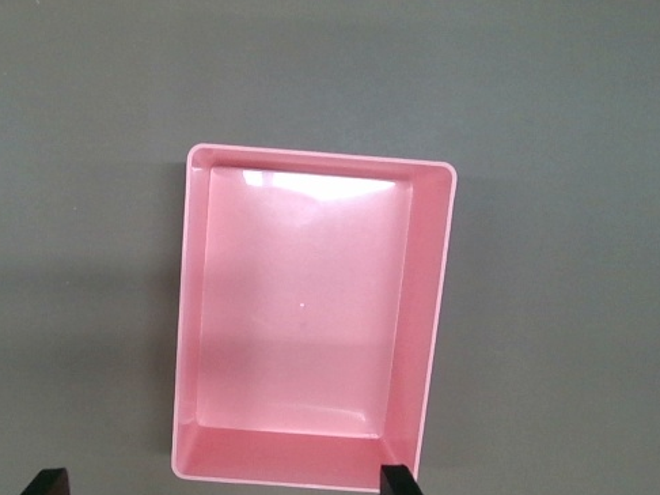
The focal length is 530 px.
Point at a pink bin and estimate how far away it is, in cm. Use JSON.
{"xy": [315, 250], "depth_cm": 57.6}
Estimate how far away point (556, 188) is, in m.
0.564
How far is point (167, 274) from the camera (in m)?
0.583
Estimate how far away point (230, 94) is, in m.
0.552
